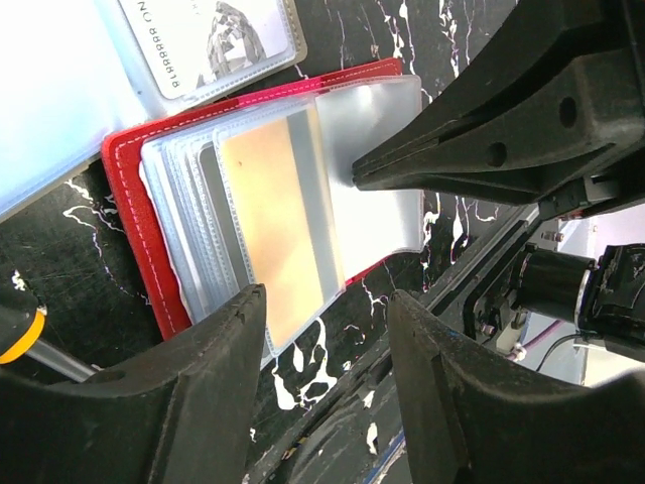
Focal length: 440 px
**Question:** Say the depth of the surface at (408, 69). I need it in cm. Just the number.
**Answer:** 24.2

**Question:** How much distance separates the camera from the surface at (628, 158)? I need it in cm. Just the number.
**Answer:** 13.5

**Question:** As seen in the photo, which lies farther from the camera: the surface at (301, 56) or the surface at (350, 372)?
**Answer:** surface at (350, 372)

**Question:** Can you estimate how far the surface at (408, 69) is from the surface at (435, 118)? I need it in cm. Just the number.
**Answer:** 9.8

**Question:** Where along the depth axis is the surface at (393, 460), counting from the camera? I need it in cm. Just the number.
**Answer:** 31.2

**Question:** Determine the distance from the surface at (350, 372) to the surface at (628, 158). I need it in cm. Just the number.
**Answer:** 18.1

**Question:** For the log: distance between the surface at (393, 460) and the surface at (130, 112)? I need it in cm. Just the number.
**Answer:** 28.9

